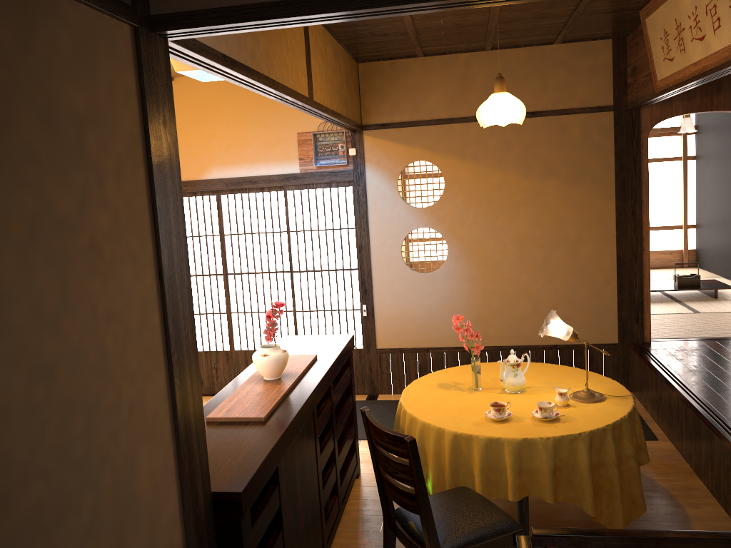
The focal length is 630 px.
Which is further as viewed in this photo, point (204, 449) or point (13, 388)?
point (204, 449)

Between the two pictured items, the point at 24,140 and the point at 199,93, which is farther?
the point at 199,93

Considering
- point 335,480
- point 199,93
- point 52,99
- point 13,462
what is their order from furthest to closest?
1. point 199,93
2. point 335,480
3. point 52,99
4. point 13,462

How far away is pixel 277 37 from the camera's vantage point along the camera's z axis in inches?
124

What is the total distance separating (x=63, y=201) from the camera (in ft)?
4.70

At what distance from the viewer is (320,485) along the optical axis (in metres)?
3.23

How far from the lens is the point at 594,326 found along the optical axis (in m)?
5.56

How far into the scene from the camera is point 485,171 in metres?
5.54

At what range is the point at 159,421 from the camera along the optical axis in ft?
5.98

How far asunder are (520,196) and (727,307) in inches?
114

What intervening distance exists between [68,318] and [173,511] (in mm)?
773

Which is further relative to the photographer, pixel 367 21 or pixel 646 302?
pixel 646 302

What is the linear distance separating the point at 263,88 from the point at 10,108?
1.83 metres

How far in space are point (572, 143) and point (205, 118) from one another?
3.30 m

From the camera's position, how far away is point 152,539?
5.76 feet

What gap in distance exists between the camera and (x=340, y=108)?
4707 mm

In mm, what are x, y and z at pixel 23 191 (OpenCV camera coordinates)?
(-706, -133, 1308)

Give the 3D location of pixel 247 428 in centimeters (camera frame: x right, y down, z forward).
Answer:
(-50, 73, 267)

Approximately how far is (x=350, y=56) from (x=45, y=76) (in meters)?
4.12

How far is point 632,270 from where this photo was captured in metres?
5.45

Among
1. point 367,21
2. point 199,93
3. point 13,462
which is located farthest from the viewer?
point 199,93

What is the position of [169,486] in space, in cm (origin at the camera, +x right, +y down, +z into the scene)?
(-58, 68, 187)

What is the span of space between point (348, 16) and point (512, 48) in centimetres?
395
